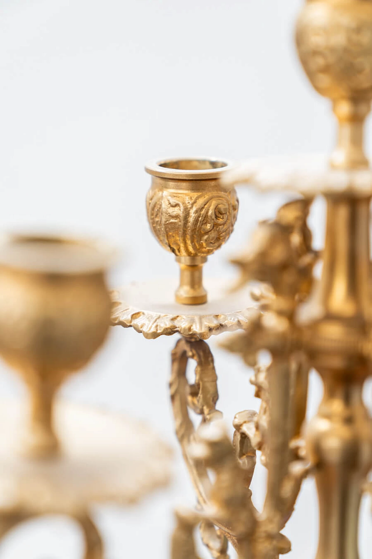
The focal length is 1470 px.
Which is nearer to the camera, would you say: the candelabra arm seen at (282, 441) or the curved scroll arm seen at (193, 401)?
Pretty sure it's the candelabra arm.
Which is nearer to the camera, would you say: the candle socket rim seen at (188, 171) or point (110, 429)?
Pretty sure it's point (110, 429).
Which is nearer to the camera, would you say: point (238, 312) or point (368, 429)?
Pretty sure it's point (368, 429).
Which is nearer to the camera, would you say: the gold candle cup seen at (191, 217) or point (323, 360)?
Pretty sure it's point (323, 360).
